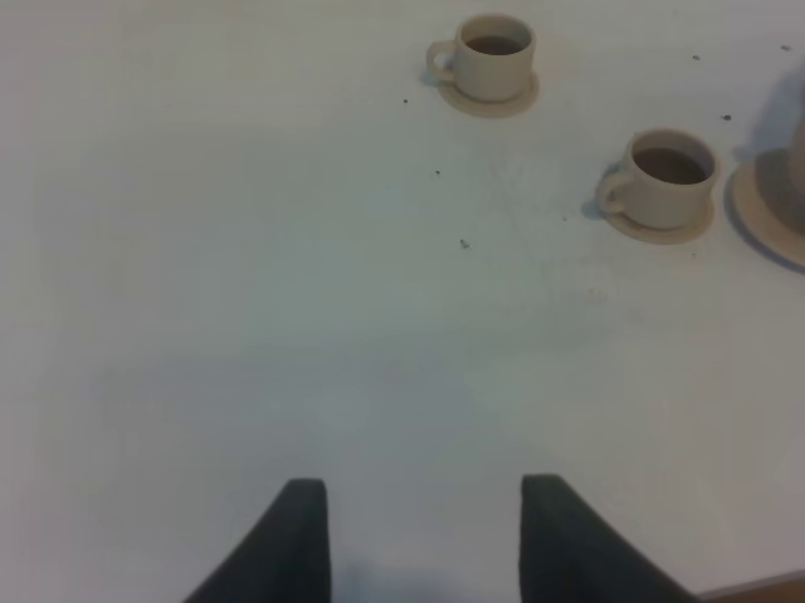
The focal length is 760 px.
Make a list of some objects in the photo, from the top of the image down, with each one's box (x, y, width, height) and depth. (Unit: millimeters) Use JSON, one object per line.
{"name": "beige cup", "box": [426, 14, 110, 89], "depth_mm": 562}
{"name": "beige round coaster", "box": [439, 73, 101, 45], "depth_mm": 566}
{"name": "beige cup", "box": [787, 116, 18, 80], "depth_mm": 470}
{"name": "beige cup", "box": [596, 129, 123, 101], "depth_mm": 479}
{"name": "beige round coaster", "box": [732, 149, 73, 119], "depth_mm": 484}
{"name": "beige round coaster", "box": [606, 198, 108, 47], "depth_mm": 481}

